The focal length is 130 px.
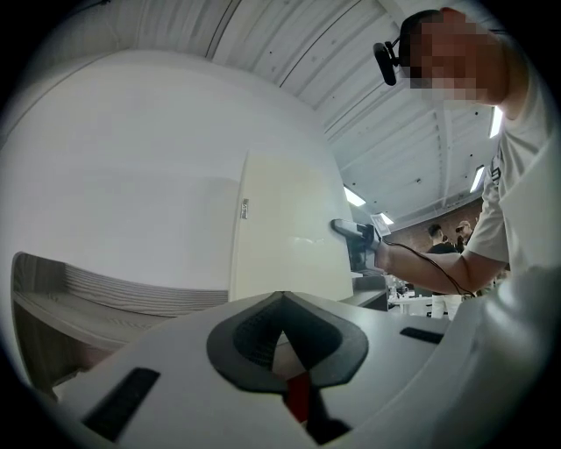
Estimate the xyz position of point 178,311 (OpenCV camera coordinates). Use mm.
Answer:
(-188, 161, 181)

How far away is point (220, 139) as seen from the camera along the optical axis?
14.41 inches

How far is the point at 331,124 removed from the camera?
131.4 cm

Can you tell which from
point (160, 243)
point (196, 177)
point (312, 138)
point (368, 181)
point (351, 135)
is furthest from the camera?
point (368, 181)

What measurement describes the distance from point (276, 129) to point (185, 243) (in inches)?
24.72

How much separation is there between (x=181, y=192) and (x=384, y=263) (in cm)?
51.7

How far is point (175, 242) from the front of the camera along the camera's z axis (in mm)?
226

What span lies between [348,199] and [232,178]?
2202 mm

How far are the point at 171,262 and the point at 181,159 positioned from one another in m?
0.261

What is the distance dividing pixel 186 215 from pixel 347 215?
2.216 ft

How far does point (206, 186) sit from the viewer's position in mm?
298

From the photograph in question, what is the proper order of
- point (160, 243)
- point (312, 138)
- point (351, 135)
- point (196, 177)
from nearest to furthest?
point (160, 243)
point (196, 177)
point (312, 138)
point (351, 135)

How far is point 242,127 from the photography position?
0.441 metres

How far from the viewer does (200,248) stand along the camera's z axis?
9.84 inches

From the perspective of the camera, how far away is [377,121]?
3.851 feet

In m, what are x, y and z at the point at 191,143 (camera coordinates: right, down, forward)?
(-0.259, -0.237, 0.308)

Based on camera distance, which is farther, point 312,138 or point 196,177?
point 312,138

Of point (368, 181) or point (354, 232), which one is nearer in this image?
point (354, 232)

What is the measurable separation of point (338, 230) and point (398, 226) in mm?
5761

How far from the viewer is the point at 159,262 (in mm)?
198

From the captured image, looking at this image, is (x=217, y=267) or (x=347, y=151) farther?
(x=347, y=151)

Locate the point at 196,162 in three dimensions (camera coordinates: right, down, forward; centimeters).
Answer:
(-22.4, -16.6, 30.2)

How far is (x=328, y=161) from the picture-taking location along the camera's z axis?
2.458 ft
